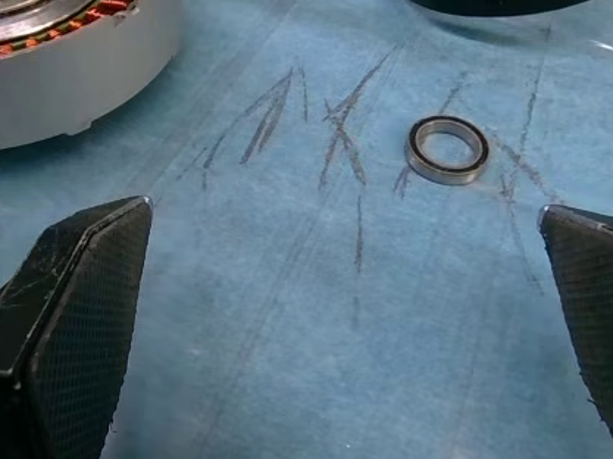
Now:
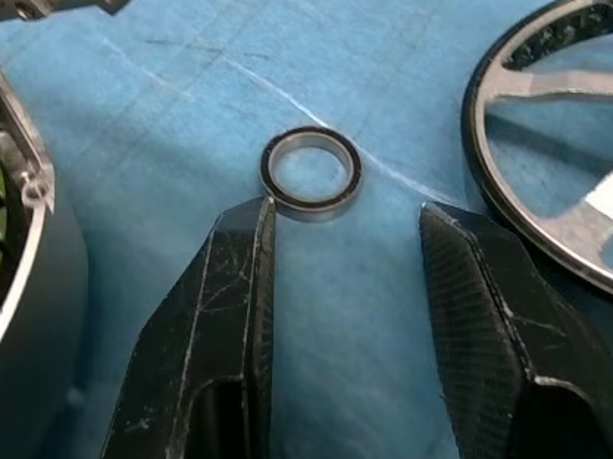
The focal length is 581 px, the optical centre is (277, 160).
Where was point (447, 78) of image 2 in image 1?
out of view
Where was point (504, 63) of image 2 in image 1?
out of view
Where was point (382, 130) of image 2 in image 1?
out of view
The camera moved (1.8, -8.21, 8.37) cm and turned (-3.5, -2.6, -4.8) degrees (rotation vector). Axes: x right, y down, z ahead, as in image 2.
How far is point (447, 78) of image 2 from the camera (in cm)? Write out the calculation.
Match in image 1: out of view, so can't triangulate
Depth by eye ≈ 13.8 cm
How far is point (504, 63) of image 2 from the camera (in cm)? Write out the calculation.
Match in image 1: out of view, so can't triangulate
Depth by eye ≈ 11.9 cm
